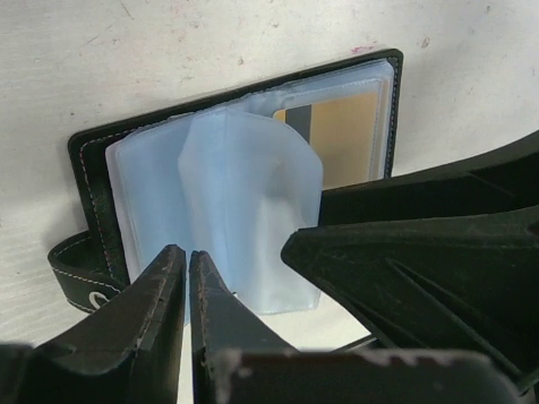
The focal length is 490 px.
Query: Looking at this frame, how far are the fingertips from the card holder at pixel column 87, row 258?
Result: 6.2 cm.
